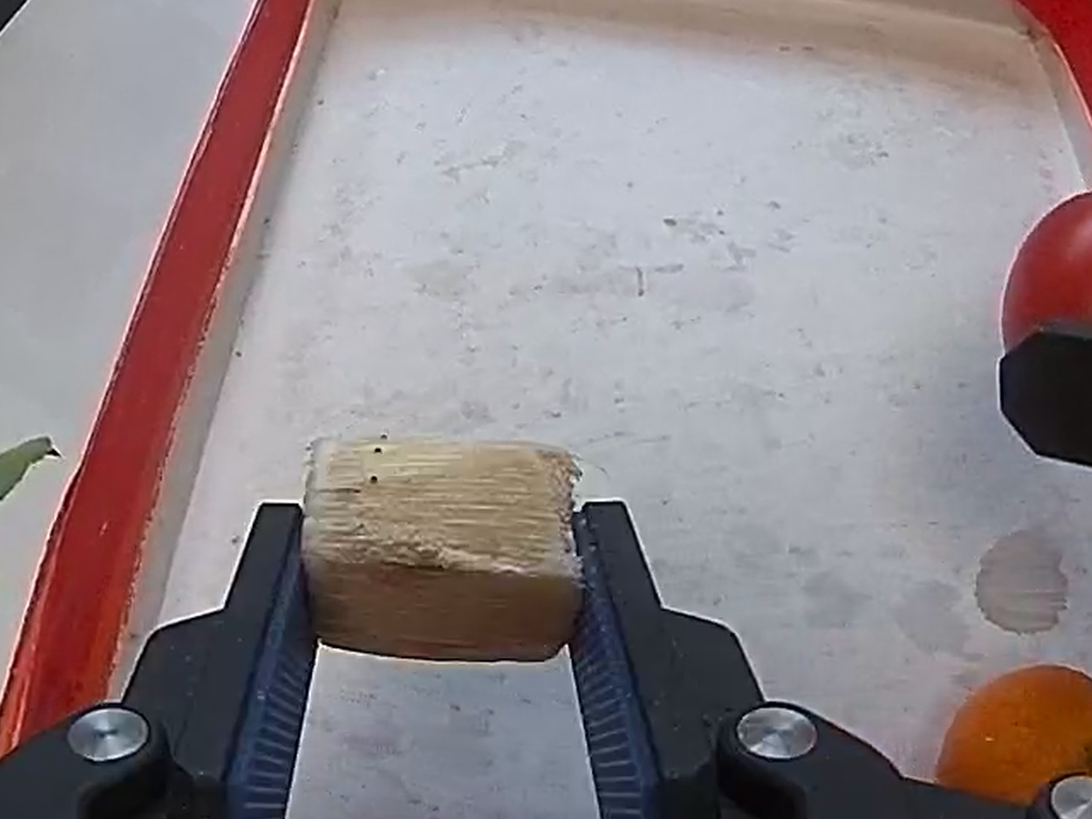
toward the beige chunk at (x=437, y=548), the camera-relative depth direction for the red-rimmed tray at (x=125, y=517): closer
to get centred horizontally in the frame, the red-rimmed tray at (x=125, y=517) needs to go right.
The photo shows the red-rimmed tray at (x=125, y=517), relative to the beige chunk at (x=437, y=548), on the left.
